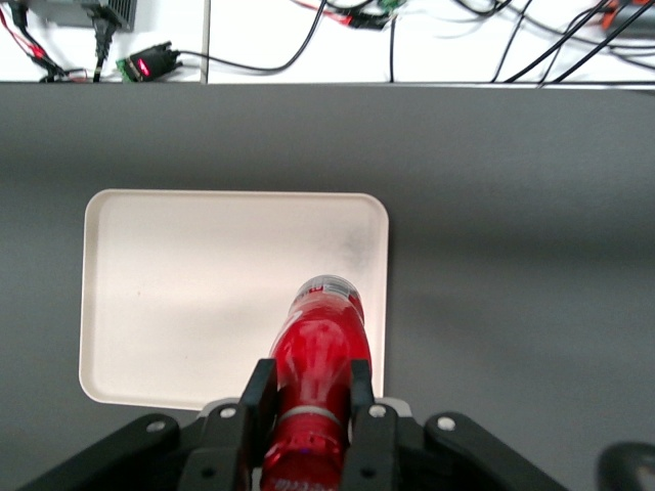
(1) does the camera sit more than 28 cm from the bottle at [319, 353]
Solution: no
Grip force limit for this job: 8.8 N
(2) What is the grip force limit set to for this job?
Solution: 8.8 N
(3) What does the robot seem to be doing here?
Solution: It seems to be moving a red bottle onto or off a pale tray.
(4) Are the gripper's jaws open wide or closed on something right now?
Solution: closed on something
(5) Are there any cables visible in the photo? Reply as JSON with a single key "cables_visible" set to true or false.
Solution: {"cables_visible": true}
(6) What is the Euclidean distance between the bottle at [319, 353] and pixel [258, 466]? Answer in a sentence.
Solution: The distance is about 5.5 cm.
